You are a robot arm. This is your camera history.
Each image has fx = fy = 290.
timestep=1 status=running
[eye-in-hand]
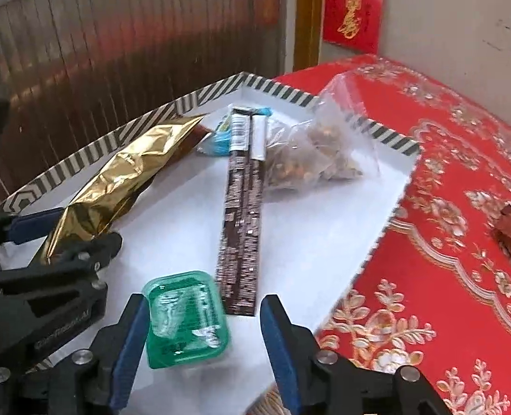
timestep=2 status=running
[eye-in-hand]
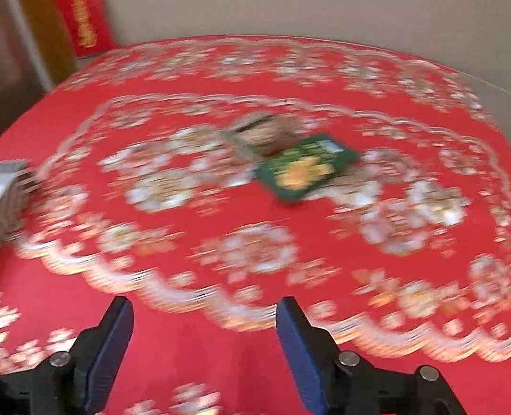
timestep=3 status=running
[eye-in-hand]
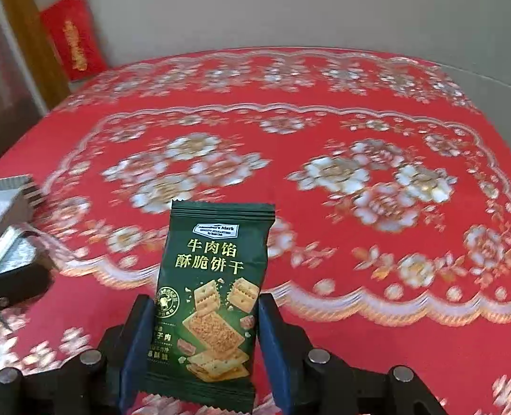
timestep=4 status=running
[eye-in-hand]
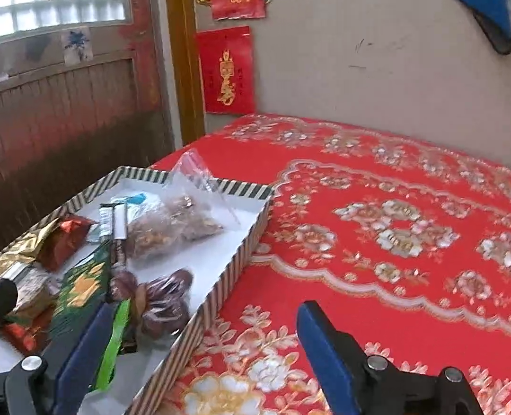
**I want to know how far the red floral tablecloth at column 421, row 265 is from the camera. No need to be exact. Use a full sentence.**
Seen from the camera, the red floral tablecloth at column 421, row 265 lies at a depth of 270 mm.

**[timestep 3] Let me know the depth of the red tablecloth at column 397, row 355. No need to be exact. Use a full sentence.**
The estimated depth of the red tablecloth at column 397, row 355 from the camera is 148 mm.

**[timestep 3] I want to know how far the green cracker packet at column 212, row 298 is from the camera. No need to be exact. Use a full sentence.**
Looking through the camera, the green cracker packet at column 212, row 298 is about 113 mm away.

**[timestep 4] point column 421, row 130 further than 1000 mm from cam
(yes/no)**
no

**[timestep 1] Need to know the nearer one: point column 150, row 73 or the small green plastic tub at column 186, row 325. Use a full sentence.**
Of point column 150, row 73 and the small green plastic tub at column 186, row 325, the lower depth value goes to the small green plastic tub at column 186, row 325.

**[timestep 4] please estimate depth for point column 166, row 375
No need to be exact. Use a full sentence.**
The distance from the camera to point column 166, row 375 is 149 mm.

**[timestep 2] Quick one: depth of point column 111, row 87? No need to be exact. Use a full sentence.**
The estimated depth of point column 111, row 87 from the camera is 422 mm.

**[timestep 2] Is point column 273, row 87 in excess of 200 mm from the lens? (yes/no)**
yes

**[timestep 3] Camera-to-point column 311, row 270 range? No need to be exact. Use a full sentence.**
Point column 311, row 270 is at a depth of 196 mm.

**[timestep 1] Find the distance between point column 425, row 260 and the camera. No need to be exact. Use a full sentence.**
In camera coordinates, point column 425, row 260 has a depth of 199 mm.

